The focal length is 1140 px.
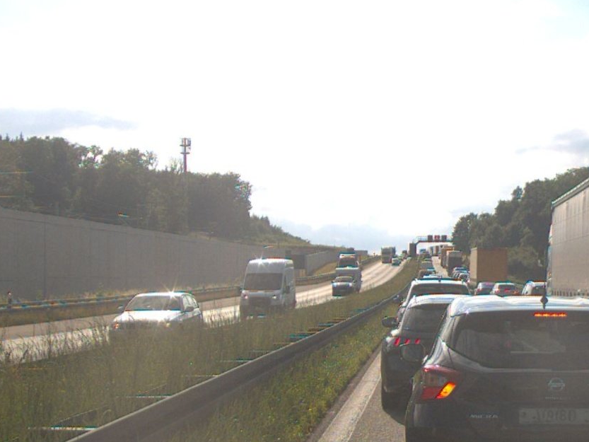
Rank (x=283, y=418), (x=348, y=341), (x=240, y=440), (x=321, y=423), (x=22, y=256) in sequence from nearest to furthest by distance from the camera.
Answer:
(x=240, y=440)
(x=283, y=418)
(x=321, y=423)
(x=348, y=341)
(x=22, y=256)

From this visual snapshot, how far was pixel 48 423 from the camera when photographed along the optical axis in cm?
673

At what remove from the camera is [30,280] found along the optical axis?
73914 millimetres

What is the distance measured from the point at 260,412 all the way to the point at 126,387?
233 centimetres

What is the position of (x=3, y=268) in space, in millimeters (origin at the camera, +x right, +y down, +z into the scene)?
(-16749, 2703, 69245)

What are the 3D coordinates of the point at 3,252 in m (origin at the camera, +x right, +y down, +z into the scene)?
(-16.79, 1.83, 69.47)

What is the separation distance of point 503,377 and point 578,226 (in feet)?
73.9

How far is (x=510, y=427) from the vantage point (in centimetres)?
626

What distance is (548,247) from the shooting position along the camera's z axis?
3621cm

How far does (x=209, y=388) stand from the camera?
9.43 metres

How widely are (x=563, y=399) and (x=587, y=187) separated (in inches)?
835

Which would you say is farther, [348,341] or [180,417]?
[348,341]

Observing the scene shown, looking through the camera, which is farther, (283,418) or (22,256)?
(22,256)

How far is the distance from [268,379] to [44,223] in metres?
65.4

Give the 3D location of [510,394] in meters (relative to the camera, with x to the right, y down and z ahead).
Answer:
(1.23, 0.94, 6.40)

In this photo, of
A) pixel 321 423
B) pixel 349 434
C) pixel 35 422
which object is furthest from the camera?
pixel 321 423

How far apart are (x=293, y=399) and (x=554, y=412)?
6.51 metres

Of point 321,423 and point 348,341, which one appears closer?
point 321,423

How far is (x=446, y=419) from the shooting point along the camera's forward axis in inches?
255

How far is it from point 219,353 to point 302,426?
3.84ft

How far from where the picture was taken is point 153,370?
968cm

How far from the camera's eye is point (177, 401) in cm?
829

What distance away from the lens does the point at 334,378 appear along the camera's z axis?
16933 mm
